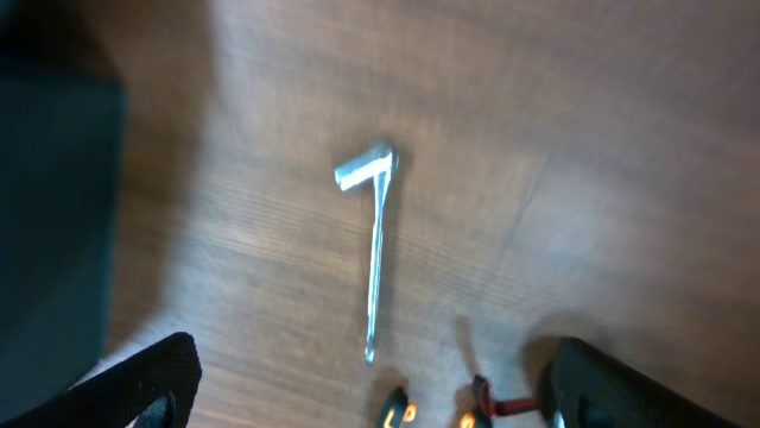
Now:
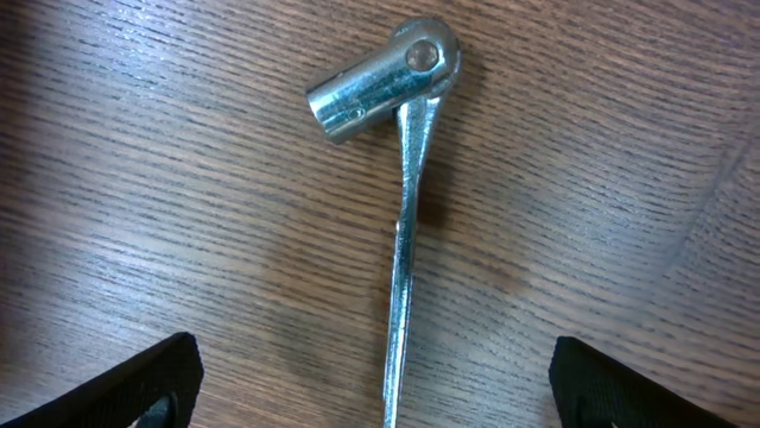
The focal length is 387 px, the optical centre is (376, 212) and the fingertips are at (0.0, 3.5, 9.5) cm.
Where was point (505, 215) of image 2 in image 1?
[427, 222]
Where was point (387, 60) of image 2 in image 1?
[368, 157]
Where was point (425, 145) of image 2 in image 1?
[385, 193]
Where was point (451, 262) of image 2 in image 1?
[402, 244]
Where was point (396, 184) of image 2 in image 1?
[373, 210]
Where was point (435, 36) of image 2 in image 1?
[387, 147]
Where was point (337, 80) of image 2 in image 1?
[347, 166]
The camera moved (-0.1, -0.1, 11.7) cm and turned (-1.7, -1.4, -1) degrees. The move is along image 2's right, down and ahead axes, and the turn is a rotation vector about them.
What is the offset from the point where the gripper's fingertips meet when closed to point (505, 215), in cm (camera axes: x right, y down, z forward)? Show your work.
In image 1: (427, 222)
Lens distortion: small
Corrected for the turn = (427, 222) rotated by (1.7, 1.4, 1) degrees = (437, 212)
Shift in x = 437 − 505 = -68 px
Pixels from centre = 437 − 376 = 61 px
Depth = (focal length × move right − pixels from centre × move ahead) / shift = (387 × (-0.1) − 61 × 11.7) / (-68) = (-38.7 − 713.7) / (-68) = -752.4 / (-68) = 11.1 cm
Right of the camera = (x − centre x) × depth / focal length = (505 − 376) × 11.1 / 387 = 3.7 cm
Down from the camera = (y − centre y) × depth / focal length = (215 − 212) × 11.1 / 387 = 0.1 cm
Offset = (right, down, depth) − fingertips = (3.7, 0.1, 11.1) − (0.0, 3.5, 9.5) = (3.7, -3.4, 1.6) cm
If I closed now, would that point be between the fingertips? no
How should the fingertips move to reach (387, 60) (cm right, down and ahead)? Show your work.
In image 1: (368, 157)
Lens distortion: small
Corrected for the turn = (368, 157) rotated by (1.7, 1.4, 1) degrees = (379, 145)
Shift in y = 145 − 60 = 85 px
Pixels from centre = 145 − 212 = -67 px
Depth = (focal length × move down − pixels from centre × move ahead) / shift = (387 × (-0.1) − (-67) × 11.7) / 85 = (-38.7 − (-783.9)) / 85 = 745.2 / 85 = 8.8 cm
Right of the camera = (x − centre x) × depth / focal length = (387 − 376) × 8.8 / 387 = 0.3 cm
Down from the camera = (y − centre y) × depth / focal length = (60 − 212) × 8.8 / 387 = -3.5 cm
Offset = (right, down, depth) − fingertips = (0.3, -3.5, 8.8) − (0.0, 3.5, 9.5) = (0.3, -7.0, -0.7) cm
If I closed now, would that point be between the fingertips? no
